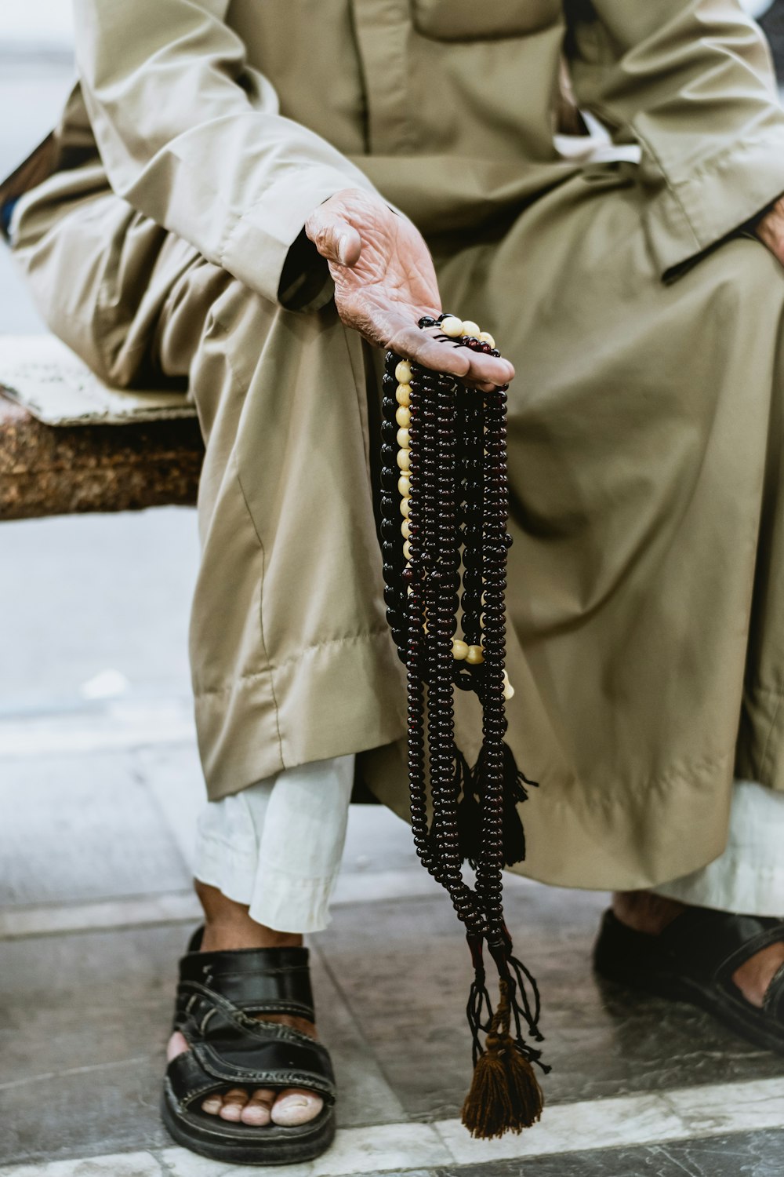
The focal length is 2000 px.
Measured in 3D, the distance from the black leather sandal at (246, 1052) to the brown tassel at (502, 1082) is 0.2 m.
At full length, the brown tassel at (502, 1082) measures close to 0.1 m.
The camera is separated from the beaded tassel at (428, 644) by 1.2 m.
